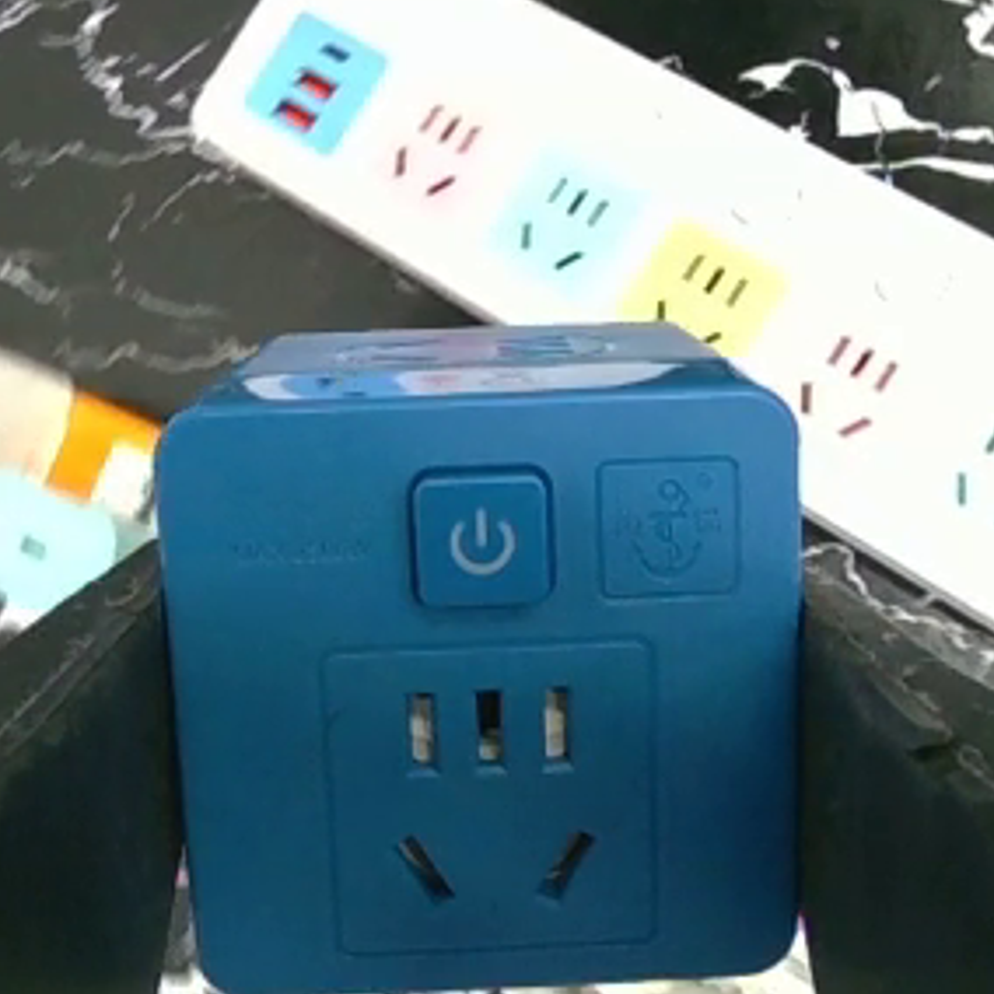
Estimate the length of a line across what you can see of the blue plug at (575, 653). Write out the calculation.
Actual span: about 5.8 cm
Opposite edges: (174, 672), (800, 643)
Apparent span = sqrt((800 - 174)^2 + (672 - 643)^2) = 627 px
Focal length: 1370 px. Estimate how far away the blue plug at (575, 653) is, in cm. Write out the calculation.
Distance = focal length * actual span / apparent span = 1370 * 5.8 / 627 = 12.7 cm
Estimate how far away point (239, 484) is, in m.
0.12
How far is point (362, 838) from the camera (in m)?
0.13
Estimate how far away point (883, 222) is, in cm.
33.3
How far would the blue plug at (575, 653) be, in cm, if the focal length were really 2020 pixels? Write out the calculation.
Distance = focal length * actual span / apparent span = 2020 * 5.8 / 627 = 18.7 cm
